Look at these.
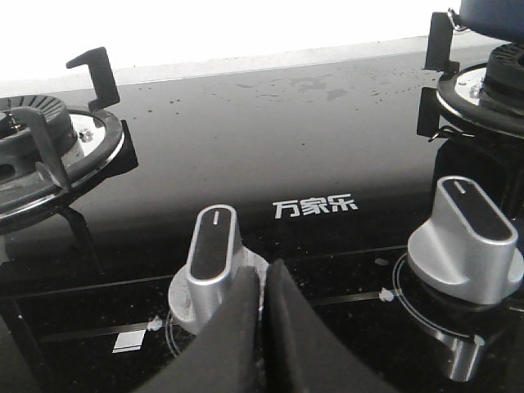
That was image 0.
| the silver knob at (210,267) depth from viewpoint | 14 cm |
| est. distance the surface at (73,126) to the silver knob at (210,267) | 24 cm |
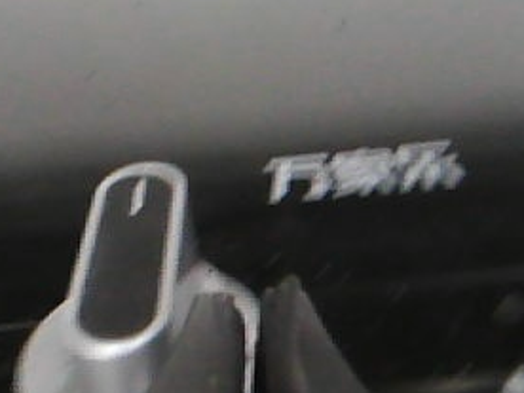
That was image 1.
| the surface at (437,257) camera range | 21 cm |
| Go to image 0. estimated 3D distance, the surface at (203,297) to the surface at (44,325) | 9 cm |
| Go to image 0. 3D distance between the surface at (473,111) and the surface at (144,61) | 42 cm |
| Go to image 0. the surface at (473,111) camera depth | 31 cm |
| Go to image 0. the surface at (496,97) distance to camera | 31 cm |
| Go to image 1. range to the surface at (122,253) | 15 cm |
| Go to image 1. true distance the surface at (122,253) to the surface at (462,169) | 11 cm |
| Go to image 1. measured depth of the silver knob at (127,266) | 15 cm |
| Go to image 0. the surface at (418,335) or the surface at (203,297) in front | The surface at (203,297) |
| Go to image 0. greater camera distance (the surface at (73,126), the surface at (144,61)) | The surface at (144,61) |
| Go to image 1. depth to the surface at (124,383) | 14 cm |
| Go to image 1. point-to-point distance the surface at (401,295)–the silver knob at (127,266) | 7 cm |
